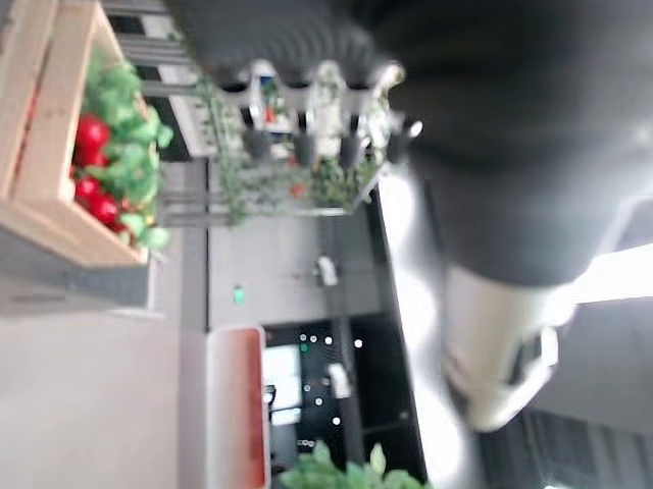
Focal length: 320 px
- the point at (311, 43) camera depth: 9cm
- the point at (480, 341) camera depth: 12cm
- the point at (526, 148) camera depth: 7cm
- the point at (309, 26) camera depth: 8cm
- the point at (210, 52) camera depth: 9cm
